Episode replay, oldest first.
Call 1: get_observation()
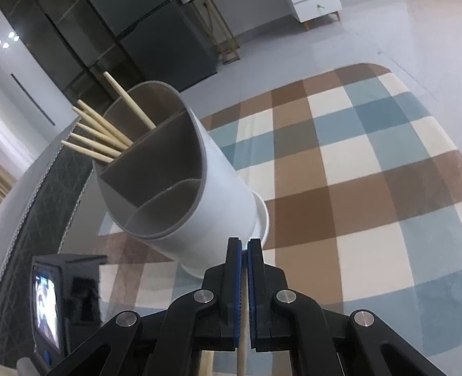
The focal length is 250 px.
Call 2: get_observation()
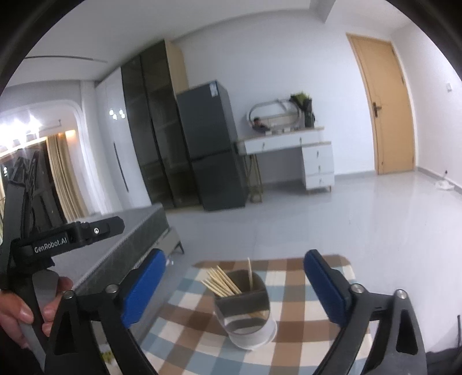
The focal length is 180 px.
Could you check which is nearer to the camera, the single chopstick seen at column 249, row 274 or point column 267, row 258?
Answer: the single chopstick seen at column 249, row 274
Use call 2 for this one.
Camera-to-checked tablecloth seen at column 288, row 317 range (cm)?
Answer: 37.2 centimeters
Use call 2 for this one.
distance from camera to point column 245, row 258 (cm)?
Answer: 117.8 centimeters
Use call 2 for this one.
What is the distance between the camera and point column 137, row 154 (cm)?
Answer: 208.2 centimeters
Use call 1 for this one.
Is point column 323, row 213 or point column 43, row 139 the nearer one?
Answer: point column 323, row 213
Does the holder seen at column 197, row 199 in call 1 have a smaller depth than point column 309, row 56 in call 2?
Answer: yes
